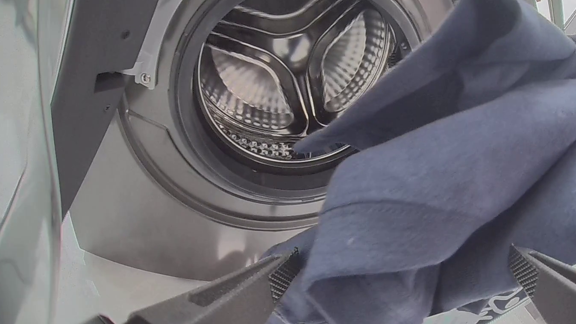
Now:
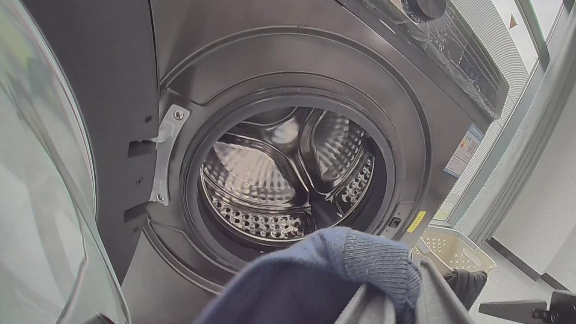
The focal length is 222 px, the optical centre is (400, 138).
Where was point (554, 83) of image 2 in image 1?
hidden
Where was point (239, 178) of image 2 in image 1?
[235, 96]
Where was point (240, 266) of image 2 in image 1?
[228, 184]
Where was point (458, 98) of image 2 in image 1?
hidden
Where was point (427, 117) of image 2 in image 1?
hidden
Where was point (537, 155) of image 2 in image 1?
hidden
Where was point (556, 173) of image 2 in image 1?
hidden
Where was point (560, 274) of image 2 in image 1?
hidden
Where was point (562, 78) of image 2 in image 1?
hidden
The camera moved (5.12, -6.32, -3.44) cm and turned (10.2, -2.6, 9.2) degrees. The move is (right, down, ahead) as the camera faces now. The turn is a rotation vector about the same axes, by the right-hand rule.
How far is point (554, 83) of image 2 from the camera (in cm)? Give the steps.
Same point in image 1: hidden, so can't triangulate
Estimated depth ≈ 177.9 cm
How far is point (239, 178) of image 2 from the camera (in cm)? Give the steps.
Same point in image 1: (235, 96)
Lens distortion: too large to triangulate
Estimated depth ≈ 48.1 cm
